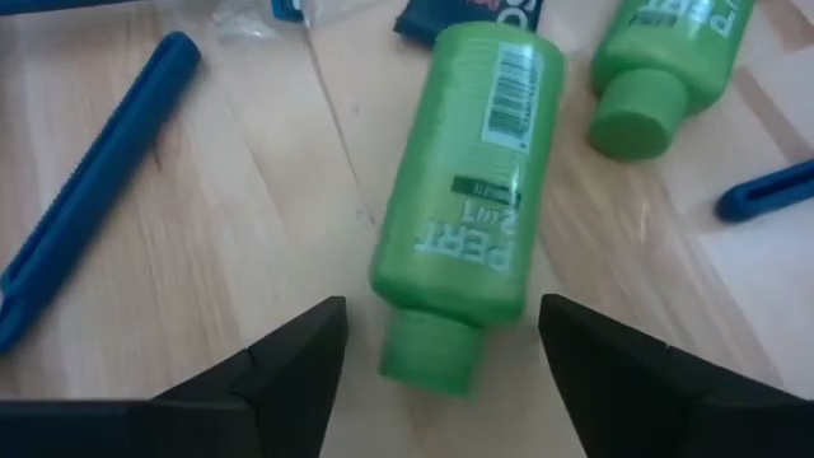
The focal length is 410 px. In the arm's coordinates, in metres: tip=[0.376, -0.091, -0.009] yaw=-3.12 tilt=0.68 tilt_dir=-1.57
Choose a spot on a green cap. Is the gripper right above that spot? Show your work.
Green cap: at (433, 350)
Going straight down, the gripper lands at: (448, 304)
Error right in the image ~ -0.006 m
Error up in the image ~ -0.013 m
Image right, in the arm's axes = (cos(yaw), sin(yaw)) = (cos(-3.12), sin(-3.12)) = (-1.000, -0.022)
Image up, in the arm's axes = (-sin(yaw), cos(yaw)) = (0.022, -1.000)
Move = error right * image right + error up * image up = -0.006 * (-1.000, -0.022) + (-0.013) * (0.022, -1.000) = (0.006, 0.013) m
Target = tip + move = (0.376, -0.091) + (0.006, 0.013) = (0.382, -0.078) m
Length of the move = sqrt(0.006**2 + 0.013**2) = 0.014 m
Lined up (within 0.02 m)? 0.014 < 0.02, so yes
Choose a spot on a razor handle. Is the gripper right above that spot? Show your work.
Razor handle: at (96, 191)
Going straight down, the gripper lands at: (448, 304)
Error right in the image ~ -0.098 m
Error up in the image ~ 0.031 m
Image right, in the arm's axes = (cos(yaw), sin(yaw)) = (cos(-3.12), sin(-3.12)) = (-1.000, -0.022)
Image up, in the arm's axes = (-sin(yaw), cos(yaw)) = (0.022, -1.000)
Move = error right * image right + error up * image up = -0.098 * (-1.000, -0.022) + 0.031 * (0.022, -1.000) = (0.099, -0.029) m
Target = tip + move = (0.376, -0.091) + (0.099, -0.029) = (0.475, -0.120) m
Length of the move = sqrt(0.099**2 + (-0.029)**2) = 0.103 m
Lined up (within 0.02 m)? 0.103 >= 0.02, so no
